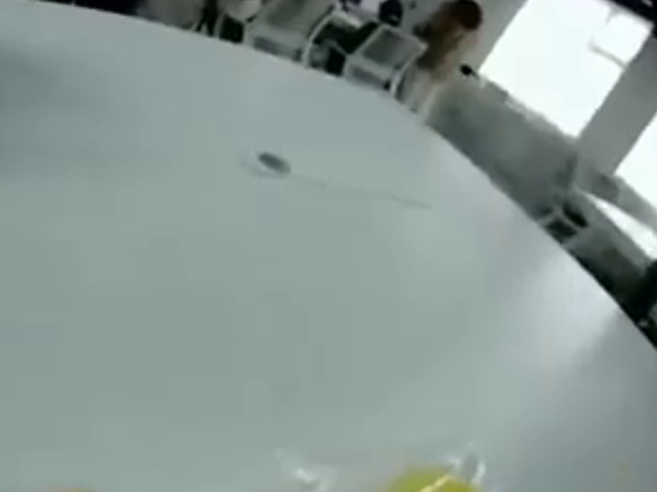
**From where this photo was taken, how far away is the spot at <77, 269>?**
0.286 m

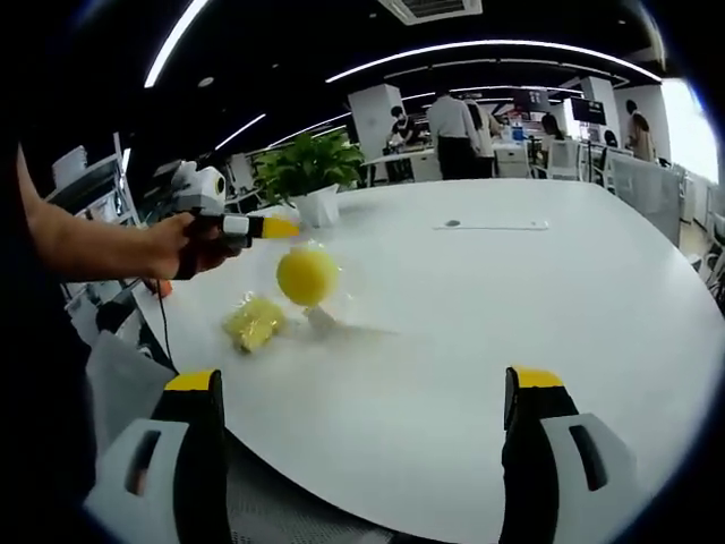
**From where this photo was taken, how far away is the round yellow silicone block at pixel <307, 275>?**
0.289 m

